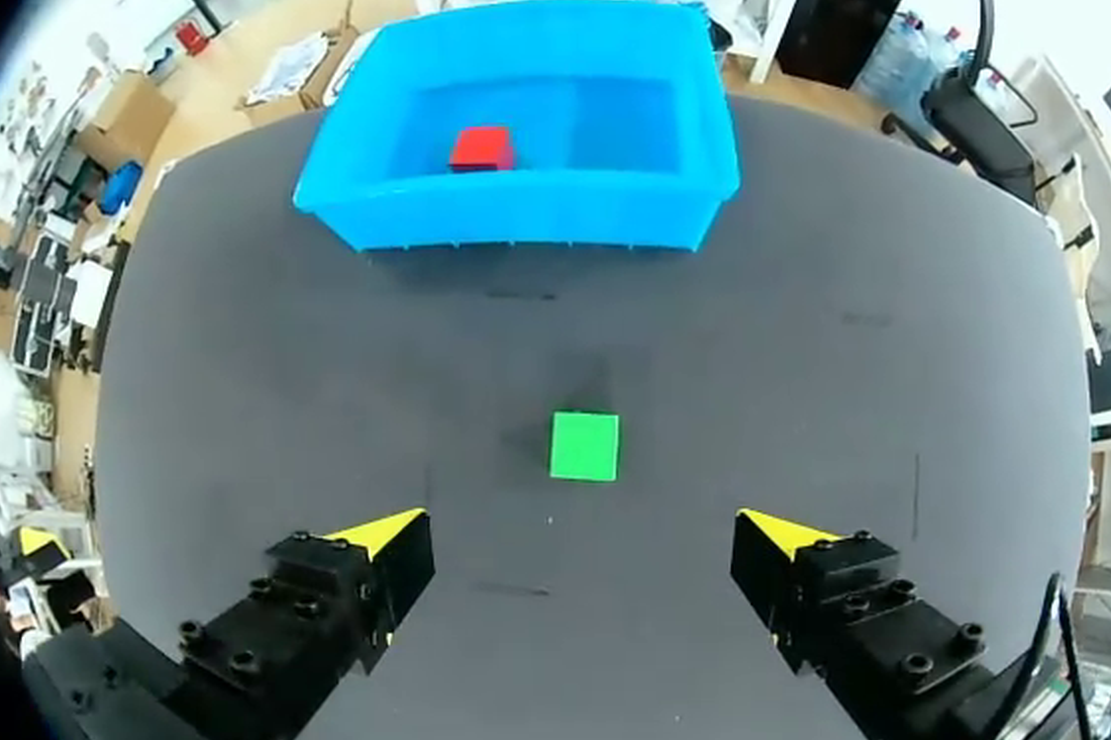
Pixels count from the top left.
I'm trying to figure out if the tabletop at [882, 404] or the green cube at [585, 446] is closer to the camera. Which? The green cube, I think.
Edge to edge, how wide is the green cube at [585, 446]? About 30 millimeters, judging by the image.
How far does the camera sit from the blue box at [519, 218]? 201 millimeters.
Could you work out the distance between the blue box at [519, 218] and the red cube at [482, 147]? Estimated: 58 millimeters.
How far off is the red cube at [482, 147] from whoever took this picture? Around 209 millimeters.
